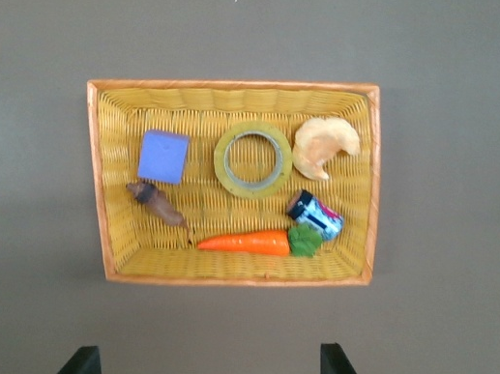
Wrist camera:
Tell me the distance between the camera and the basket.
[a] 89 cm
[b] 59 cm
[c] 134 cm
b

What width must the gripper clear to close on the tape?
[a] 17 cm
[b] 11 cm
b

Determine the physical width of the basket.
[a] 21 cm
[b] 39 cm
b

Please determine how far apart the basket seen at (149, 251) and the tape seen at (239, 187) are.
[a] 31 cm
[b] 6 cm
[c] 18 cm
[d] 10 cm
c

